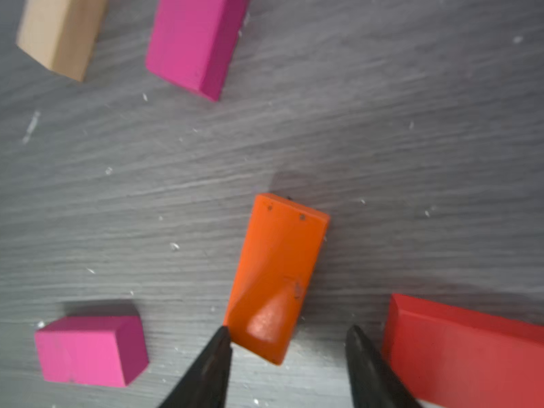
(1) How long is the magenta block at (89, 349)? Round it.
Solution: 6 centimeters
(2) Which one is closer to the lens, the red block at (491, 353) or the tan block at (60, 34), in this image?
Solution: the red block
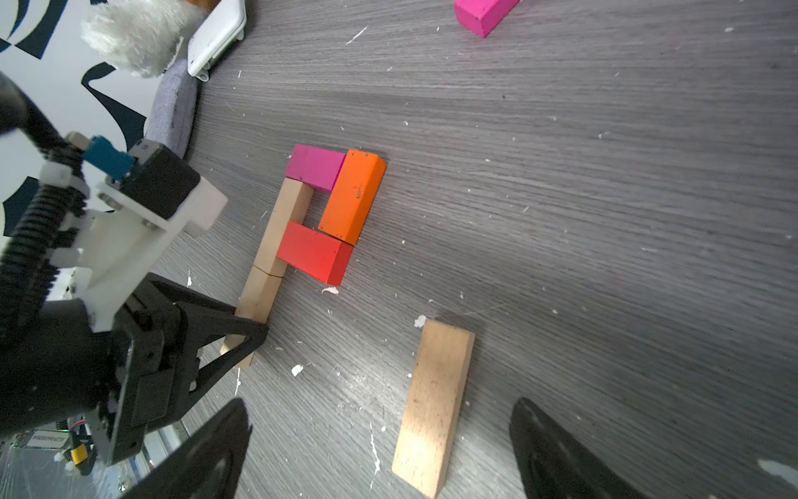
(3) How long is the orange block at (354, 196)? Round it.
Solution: 6 centimeters
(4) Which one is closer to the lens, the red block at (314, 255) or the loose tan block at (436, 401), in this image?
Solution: the loose tan block
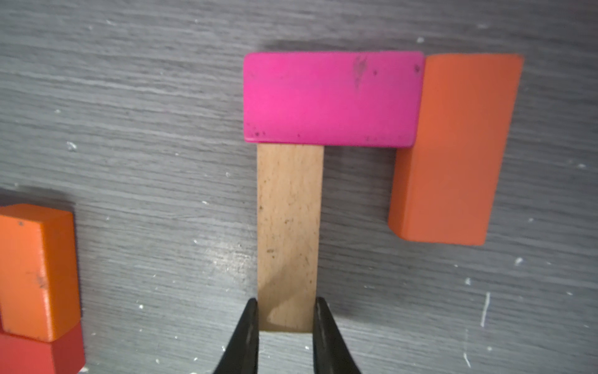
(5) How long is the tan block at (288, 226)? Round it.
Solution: 7 centimeters
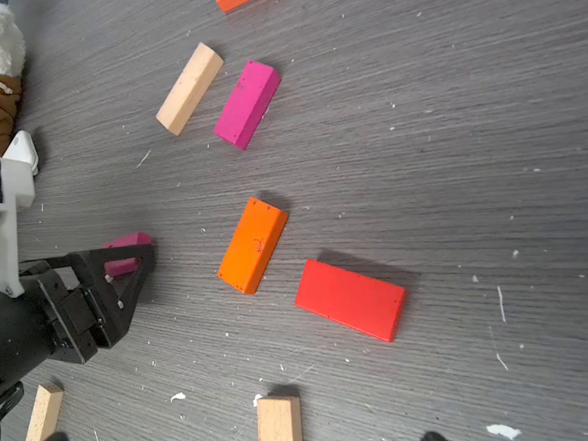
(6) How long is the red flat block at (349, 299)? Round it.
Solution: 6 centimeters
